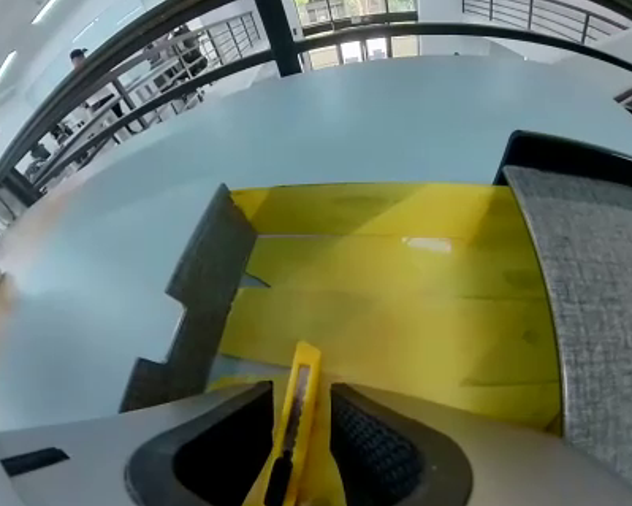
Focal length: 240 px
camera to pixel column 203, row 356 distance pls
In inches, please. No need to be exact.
approximately 5 in
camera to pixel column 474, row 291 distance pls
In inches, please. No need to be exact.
approximately 5 in
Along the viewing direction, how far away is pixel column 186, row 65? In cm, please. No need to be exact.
approximately 234 cm
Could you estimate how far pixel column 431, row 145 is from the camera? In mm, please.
approximately 213 mm
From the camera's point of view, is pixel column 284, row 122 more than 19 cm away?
yes
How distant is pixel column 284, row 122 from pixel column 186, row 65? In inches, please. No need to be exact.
approximately 133 in
